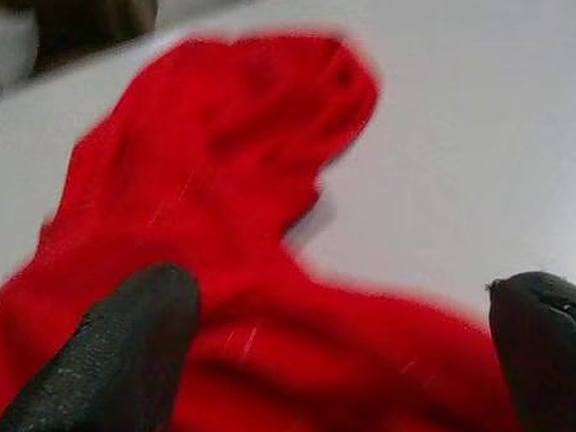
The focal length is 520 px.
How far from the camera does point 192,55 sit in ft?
1.288

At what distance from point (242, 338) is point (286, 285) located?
0.070 ft

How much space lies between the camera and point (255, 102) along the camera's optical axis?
1.030 ft

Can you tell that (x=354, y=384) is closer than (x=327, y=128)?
Yes

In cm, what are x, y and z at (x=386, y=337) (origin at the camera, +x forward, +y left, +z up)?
(13.9, -2.7, -3.3)

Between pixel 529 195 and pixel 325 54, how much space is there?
18.2 cm

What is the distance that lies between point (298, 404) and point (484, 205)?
14.6 centimetres

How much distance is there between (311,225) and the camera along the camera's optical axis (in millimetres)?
253

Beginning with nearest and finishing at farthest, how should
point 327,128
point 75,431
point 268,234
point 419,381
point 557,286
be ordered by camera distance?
1. point 75,431
2. point 557,286
3. point 419,381
4. point 268,234
5. point 327,128

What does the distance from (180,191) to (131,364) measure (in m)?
0.183

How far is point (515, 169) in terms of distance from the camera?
257 millimetres

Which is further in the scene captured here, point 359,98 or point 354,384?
point 359,98

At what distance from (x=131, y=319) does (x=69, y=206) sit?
0.725 feet

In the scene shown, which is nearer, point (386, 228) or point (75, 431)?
point (75, 431)

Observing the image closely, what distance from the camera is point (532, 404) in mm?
78

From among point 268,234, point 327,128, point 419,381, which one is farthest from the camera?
point 327,128

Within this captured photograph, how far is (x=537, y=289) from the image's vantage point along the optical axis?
8.3 cm

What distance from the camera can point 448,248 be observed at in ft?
0.737

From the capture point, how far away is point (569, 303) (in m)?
0.076

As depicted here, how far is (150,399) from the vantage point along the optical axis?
71 millimetres

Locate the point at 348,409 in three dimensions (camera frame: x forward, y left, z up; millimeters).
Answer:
(138, -17, -54)

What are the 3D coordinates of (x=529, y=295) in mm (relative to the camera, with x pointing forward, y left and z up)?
(83, -40, -13)
